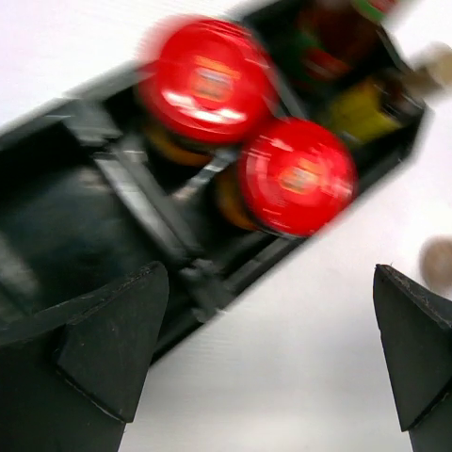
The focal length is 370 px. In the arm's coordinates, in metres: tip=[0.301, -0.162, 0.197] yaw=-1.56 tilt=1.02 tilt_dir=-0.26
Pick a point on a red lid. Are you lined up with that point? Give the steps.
Red lid: pixel (296, 169)
Where the gripper would land if lowered straight down: (210, 265)
Offset right in the picture ~ 0.032 m
Offset up in the picture ~ 0.055 m
Picture right, in the arm's axes = (cos(yaw), sin(yaw)) = (cos(-1.56), sin(-1.56)) = (0.011, -1.000)
Picture up, in the arm's axes = (-sin(yaw), cos(yaw)) = (1.000, 0.011)
Move = offset right * picture right + offset up * picture up = 0.032 * (0.011, -1.000) + 0.055 * (1.000, 0.011) = (0.055, -0.031) m
Goal = tip + move = (0.301, -0.162) + (0.055, -0.031) = (0.356, -0.193) m
Distance to move = sqrt(0.055**2 + (-0.031)**2) = 0.063 m
Lined up (within 0.02 m)? 0.063 >= 0.02, so no
